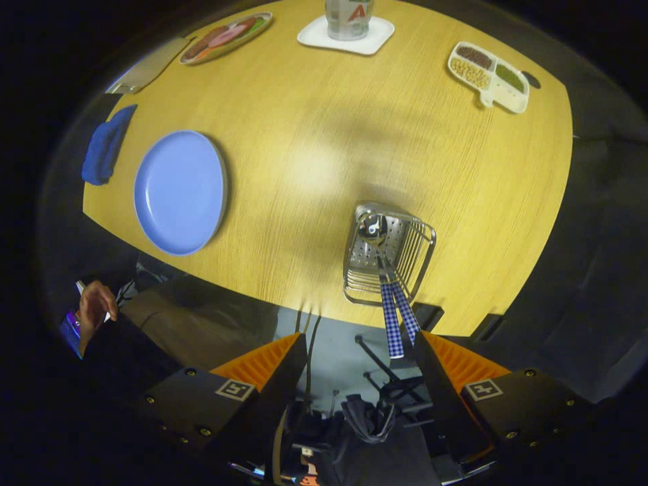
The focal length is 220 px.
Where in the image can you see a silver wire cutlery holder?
[389, 253]

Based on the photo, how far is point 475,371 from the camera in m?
0.070

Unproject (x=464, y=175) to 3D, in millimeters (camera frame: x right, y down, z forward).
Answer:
(198, -118, 260)

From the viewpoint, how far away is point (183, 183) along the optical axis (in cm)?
30.2

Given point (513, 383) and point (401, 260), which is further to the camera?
point (401, 260)

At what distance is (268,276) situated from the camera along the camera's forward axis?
36.0cm

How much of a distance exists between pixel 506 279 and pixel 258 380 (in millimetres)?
446

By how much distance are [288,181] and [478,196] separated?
28.1 centimetres

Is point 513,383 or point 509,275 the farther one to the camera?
point 509,275

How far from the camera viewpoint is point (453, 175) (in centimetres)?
26.3

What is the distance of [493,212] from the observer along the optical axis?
272 mm

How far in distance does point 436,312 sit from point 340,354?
124.5 cm

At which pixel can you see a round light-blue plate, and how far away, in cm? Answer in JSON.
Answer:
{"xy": [180, 192], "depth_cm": 30.9}

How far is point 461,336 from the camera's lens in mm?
380

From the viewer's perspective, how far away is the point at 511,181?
0.808 ft

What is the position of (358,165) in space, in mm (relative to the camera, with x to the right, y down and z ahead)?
(42, -119, 278)

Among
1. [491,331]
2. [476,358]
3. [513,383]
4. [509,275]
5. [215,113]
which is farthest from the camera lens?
[491,331]

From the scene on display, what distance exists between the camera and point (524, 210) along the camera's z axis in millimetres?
259

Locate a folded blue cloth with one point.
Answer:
(105, 146)

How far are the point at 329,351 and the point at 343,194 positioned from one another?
1409 millimetres
